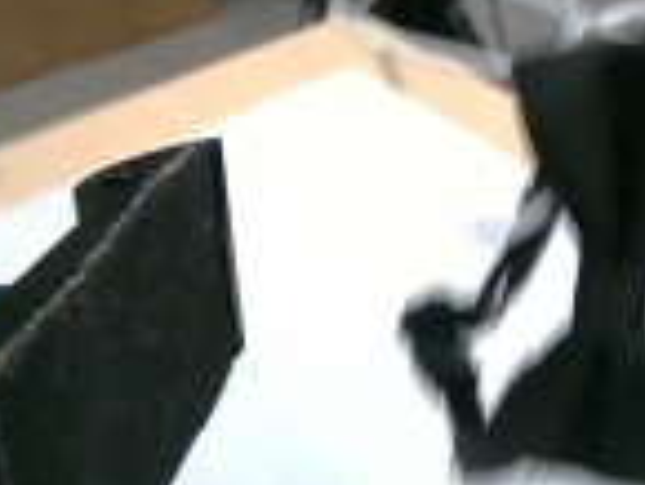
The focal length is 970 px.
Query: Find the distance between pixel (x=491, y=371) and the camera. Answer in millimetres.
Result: 438
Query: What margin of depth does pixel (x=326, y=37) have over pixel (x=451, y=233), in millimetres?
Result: 216
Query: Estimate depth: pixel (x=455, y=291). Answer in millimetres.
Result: 481
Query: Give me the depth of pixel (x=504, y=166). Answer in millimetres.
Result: 556
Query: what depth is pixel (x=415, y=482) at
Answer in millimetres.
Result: 399
